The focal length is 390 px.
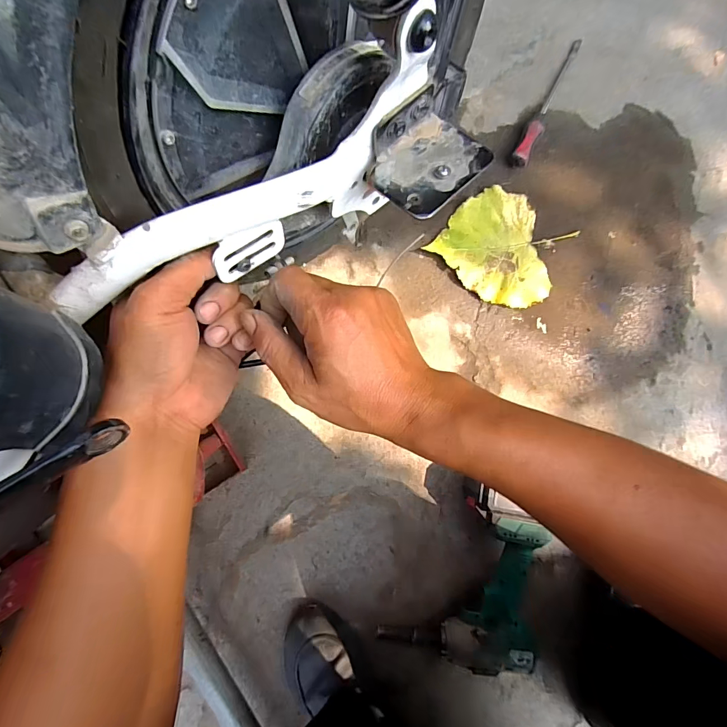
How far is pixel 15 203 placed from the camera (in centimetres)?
17.4

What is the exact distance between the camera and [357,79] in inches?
8.97

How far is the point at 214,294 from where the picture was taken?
257 millimetres

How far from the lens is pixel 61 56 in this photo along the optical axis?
14.3 centimetres

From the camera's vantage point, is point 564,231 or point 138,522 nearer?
point 138,522

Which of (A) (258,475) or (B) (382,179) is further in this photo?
(A) (258,475)

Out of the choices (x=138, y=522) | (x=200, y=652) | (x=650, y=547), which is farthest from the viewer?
(x=200, y=652)

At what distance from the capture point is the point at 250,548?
0.532 m

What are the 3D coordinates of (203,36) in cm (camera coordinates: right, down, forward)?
(-8.1, -16.6, 19.8)

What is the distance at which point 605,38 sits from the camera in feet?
2.210

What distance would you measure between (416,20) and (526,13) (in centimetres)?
73.9

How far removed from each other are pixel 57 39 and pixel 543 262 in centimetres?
62.6

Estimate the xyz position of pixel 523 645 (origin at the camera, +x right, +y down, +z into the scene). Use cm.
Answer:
(20.2, 35.5, 49.1)

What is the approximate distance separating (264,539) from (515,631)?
1.135ft

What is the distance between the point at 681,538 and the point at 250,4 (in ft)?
1.100

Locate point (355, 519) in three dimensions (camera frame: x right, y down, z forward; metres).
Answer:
(-0.011, 0.218, 0.544)

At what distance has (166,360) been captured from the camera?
0.223m

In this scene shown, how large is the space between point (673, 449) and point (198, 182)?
71.1 cm

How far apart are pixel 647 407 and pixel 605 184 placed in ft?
1.220

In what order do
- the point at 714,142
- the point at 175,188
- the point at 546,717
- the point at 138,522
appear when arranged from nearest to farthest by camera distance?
1. the point at 138,522
2. the point at 175,188
3. the point at 546,717
4. the point at 714,142

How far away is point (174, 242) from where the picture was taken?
0.714ft

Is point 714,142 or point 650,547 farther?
point 714,142

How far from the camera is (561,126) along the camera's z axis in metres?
0.654
